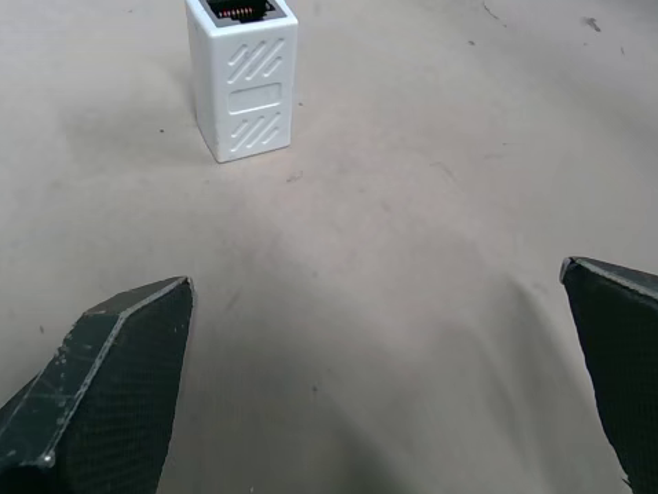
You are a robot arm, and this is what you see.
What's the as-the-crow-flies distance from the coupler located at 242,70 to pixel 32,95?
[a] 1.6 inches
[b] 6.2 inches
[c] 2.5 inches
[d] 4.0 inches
c
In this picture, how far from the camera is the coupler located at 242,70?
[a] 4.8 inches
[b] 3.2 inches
a
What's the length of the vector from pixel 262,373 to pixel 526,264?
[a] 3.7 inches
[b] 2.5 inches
b
